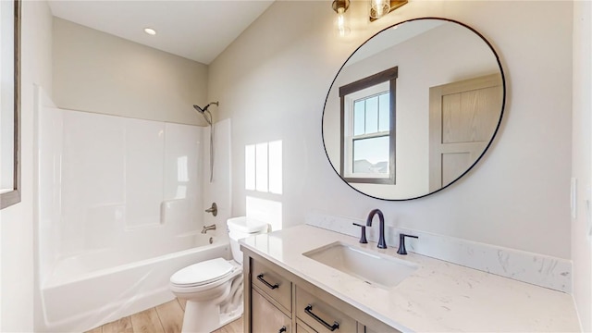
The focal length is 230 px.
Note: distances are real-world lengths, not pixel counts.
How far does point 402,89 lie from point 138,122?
2850 millimetres

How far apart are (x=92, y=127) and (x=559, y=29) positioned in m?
3.49

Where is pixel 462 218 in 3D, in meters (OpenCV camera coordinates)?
(0.72, 0.23, 0.98)

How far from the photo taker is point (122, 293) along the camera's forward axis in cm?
192

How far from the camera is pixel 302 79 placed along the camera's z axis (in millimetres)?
1745

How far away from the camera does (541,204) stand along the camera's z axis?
814 millimetres

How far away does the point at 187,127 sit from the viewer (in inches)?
120

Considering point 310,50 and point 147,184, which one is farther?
point 147,184

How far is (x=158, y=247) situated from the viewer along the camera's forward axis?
2770 millimetres

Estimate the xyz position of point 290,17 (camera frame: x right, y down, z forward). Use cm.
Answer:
(-4, -121, 184)

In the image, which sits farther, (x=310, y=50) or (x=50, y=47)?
(x=50, y=47)

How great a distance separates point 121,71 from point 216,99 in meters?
1.04

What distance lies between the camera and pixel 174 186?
2.95 metres

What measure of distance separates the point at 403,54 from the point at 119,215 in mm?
3100

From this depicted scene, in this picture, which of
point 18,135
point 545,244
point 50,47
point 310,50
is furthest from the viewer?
point 50,47

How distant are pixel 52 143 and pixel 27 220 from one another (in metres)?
1.00

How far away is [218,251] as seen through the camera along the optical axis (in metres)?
2.33

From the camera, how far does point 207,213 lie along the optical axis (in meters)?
3.09

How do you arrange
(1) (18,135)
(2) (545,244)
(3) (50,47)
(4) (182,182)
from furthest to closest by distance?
(4) (182,182) > (3) (50,47) > (1) (18,135) > (2) (545,244)

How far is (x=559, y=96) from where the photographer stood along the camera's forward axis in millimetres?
782

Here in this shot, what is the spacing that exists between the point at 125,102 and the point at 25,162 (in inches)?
59.6

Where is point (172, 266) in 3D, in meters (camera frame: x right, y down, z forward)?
(-1.16, 0.94, 2.13)

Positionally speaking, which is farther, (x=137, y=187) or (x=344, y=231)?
(x=137, y=187)
